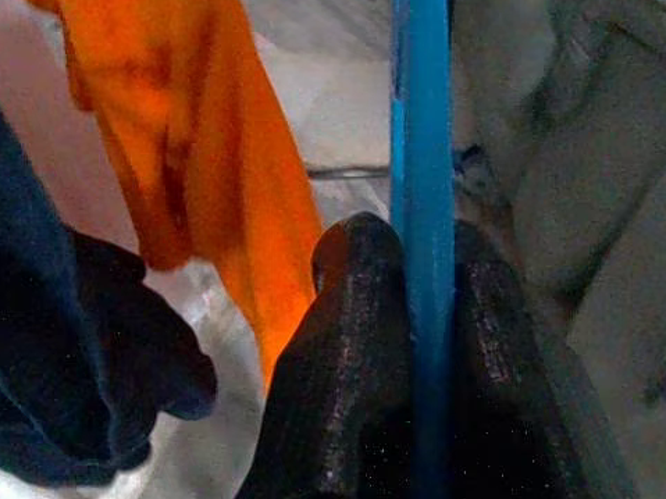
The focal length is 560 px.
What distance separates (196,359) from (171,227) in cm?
9.8

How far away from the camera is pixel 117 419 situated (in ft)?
0.849

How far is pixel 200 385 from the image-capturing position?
327 mm

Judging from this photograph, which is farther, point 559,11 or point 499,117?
point 499,117

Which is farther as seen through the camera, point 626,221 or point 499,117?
point 499,117

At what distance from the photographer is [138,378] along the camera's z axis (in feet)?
0.936

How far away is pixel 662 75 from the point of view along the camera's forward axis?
458 millimetres

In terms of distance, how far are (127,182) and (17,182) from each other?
0.554 feet

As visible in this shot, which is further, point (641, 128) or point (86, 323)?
point (641, 128)

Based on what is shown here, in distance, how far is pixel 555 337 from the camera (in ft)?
0.215

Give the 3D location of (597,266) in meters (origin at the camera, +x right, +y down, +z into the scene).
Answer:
(0.302, 0.019, 0.630)

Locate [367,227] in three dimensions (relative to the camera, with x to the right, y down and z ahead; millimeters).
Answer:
(5, -3, 85)

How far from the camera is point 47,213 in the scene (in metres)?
0.207

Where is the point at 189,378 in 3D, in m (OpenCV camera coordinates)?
(-0.079, 0.072, 0.321)

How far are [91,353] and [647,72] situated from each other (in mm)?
488

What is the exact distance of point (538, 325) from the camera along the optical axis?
0.066m

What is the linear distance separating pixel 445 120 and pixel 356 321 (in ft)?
0.105

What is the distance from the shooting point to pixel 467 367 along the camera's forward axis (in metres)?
0.064

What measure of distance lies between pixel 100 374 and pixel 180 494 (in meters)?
0.550

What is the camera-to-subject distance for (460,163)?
0.985 metres

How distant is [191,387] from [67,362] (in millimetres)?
87

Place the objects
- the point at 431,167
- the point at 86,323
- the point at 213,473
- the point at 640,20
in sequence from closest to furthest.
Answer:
the point at 431,167 → the point at 86,323 → the point at 640,20 → the point at 213,473

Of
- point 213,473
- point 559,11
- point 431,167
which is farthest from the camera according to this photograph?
point 213,473
